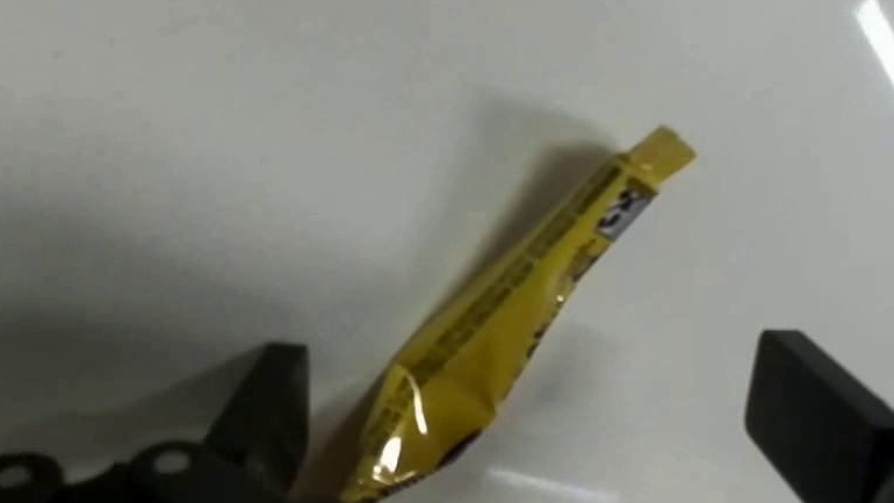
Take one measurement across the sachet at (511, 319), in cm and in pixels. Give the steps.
Physical size ≈ 1.8 cm
Endpoints: (472, 280), (537, 345)
Apparent size = sqrt((537 - 472)^2 + (345 - 280)^2) = 92 px
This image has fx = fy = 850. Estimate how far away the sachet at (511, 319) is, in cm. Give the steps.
Distance from the camera = focal length * physical size / apparent size = 850 * 1.8 / 92 = 16.6 cm
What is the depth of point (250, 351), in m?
0.150
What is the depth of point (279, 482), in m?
0.106
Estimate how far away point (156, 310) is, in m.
0.136
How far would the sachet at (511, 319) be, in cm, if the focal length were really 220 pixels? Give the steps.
Distance from the camera = focal length * physical size / apparent size = 220 * 1.8 / 92 = 4.3 cm
